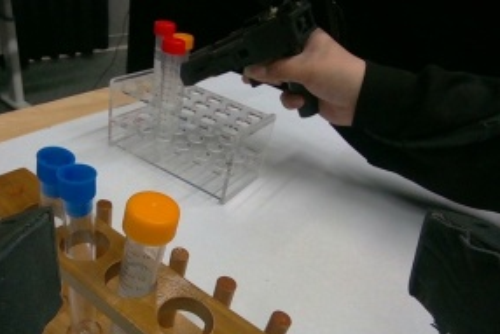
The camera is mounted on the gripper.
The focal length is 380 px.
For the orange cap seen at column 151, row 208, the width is 0.020 m.
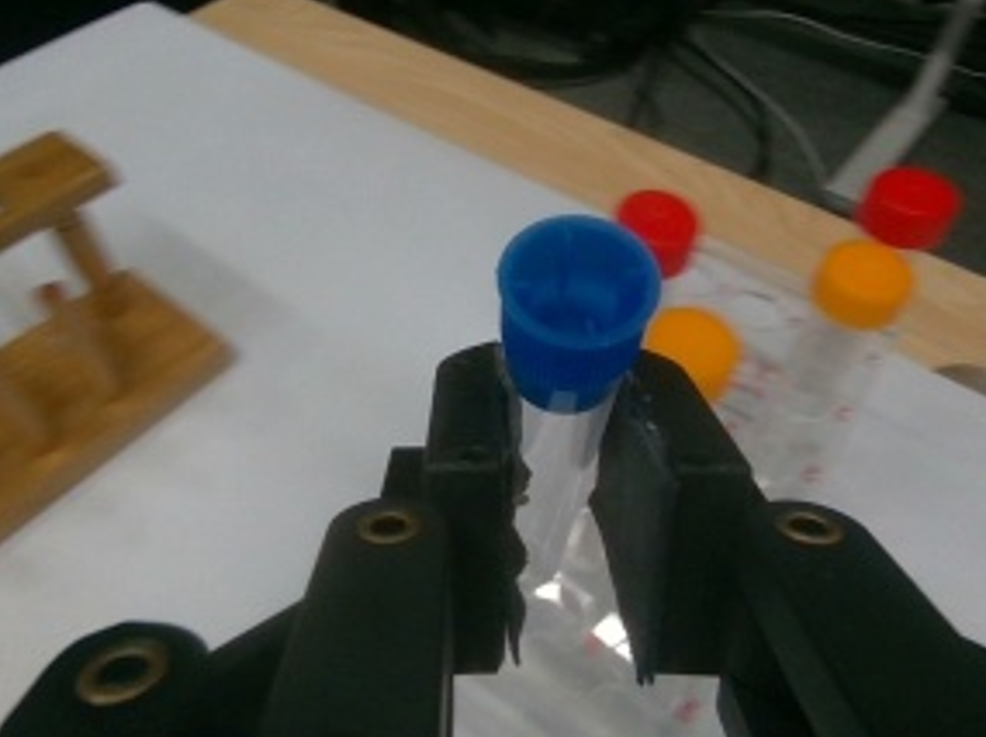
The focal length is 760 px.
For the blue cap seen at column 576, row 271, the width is 0.013 m.
